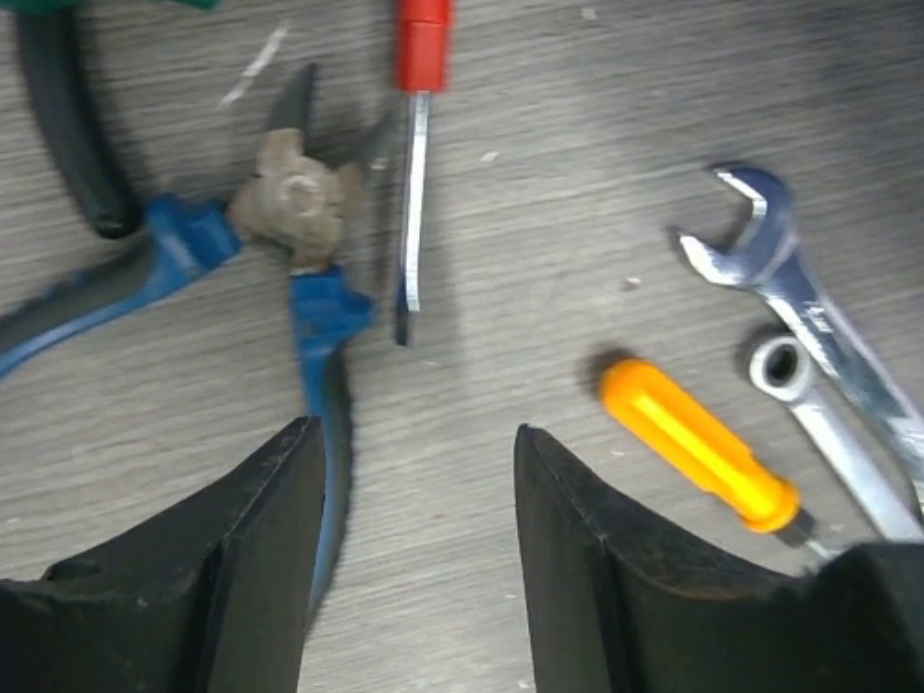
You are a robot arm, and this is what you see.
Question: If arms enter from the left and right edges of the photo and the nearer arm always does the grasp, should the left arm take the orange-handled screwdriver at pixel (703, 444)?
Answer: no

Question: Is a rightward move in the image the correct choice for getting from the curved black handle at pixel (67, 119) to the red-and-blue-handled screwdriver at pixel (424, 19)?
Answer: yes

Question: If a laser pointer held at the curved black handle at pixel (67, 119) put its dot on the orange-handled screwdriver at pixel (703, 444), in which direction across the image was it shining, left or right?
Answer: right

Question: To move the blue-handled pliers at pixel (294, 209) closer to the middle of the picture, which way would it have to go, left or right?
Answer: right

Question: If the screen darkens row by row starting at the bottom, which of the curved black handle at pixel (67, 119) or the orange-handled screwdriver at pixel (703, 444) goes dark first?
Answer: the orange-handled screwdriver

